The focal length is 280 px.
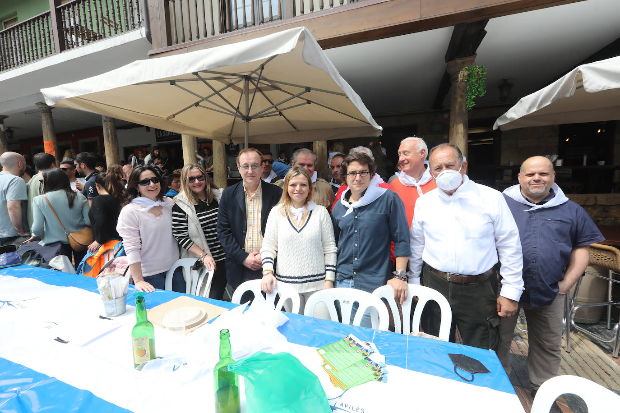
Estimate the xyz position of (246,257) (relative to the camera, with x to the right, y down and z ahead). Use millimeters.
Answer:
(-544, 439, 2363)

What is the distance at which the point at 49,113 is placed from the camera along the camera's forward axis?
8.19m

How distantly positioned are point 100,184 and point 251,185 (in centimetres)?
169

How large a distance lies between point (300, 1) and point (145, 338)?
15.9 ft

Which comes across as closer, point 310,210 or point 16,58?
point 310,210

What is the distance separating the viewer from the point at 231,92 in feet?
9.68

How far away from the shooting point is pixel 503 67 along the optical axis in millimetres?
5418

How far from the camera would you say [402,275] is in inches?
78.1

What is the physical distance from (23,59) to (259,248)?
10.0m

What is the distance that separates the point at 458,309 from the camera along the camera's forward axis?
1881 millimetres

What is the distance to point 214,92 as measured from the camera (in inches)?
105

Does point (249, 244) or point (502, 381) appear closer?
point (502, 381)

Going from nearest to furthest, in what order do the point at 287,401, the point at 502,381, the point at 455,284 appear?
the point at 287,401 < the point at 502,381 < the point at 455,284

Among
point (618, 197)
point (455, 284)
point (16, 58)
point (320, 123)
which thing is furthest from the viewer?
point (16, 58)

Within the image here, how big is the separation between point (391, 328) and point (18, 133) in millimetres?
19242

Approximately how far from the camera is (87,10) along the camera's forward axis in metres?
8.12

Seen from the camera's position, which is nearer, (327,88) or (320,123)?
(327,88)

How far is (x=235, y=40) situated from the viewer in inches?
175

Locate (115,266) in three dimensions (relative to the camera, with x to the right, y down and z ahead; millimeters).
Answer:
(-1726, 530, 2443)

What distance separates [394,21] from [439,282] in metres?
3.39

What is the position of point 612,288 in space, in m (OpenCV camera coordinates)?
(3.38, 0.92, 3.08)

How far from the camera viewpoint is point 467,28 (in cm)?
362

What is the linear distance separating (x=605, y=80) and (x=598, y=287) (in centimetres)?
241
